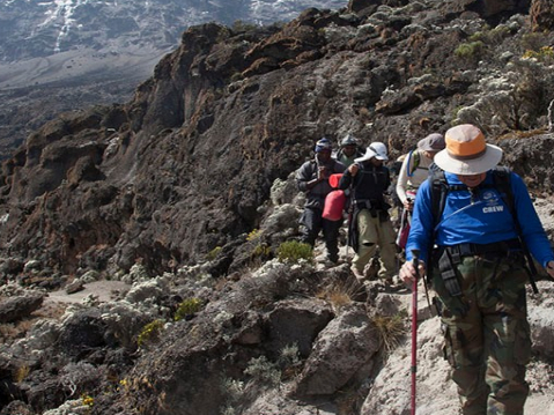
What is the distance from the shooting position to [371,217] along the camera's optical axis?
6.87 m

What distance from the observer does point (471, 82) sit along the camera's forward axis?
11.8 m

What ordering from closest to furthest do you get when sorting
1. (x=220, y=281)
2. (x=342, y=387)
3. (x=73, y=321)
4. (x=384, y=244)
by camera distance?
(x=342, y=387), (x=384, y=244), (x=73, y=321), (x=220, y=281)

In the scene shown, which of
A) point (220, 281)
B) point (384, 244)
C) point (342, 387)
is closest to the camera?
point (342, 387)

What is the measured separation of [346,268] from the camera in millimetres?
7497

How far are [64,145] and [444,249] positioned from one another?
93.9 ft

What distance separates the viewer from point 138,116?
27.3 m

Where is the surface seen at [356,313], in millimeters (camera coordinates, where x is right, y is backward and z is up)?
(794, -5959, -1045)

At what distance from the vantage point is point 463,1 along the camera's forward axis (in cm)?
1875

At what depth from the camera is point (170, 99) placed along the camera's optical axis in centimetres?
2596

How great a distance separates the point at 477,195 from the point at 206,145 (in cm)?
1596

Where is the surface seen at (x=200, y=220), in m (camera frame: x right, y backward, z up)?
(-1.93, -16.11, -0.32)

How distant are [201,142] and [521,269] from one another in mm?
16583

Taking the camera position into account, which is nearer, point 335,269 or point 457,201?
point 457,201

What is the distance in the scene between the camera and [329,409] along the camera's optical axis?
216 inches

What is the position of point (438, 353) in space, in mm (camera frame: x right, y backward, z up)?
(1434, -5277, -1288)

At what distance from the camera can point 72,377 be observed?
315 inches

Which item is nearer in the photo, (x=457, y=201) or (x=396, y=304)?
(x=457, y=201)

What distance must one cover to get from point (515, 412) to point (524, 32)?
12892 millimetres

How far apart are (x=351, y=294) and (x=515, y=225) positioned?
330cm

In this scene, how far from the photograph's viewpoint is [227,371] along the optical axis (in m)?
6.20

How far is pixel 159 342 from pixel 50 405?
69.1 inches

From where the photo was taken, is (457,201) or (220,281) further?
(220,281)
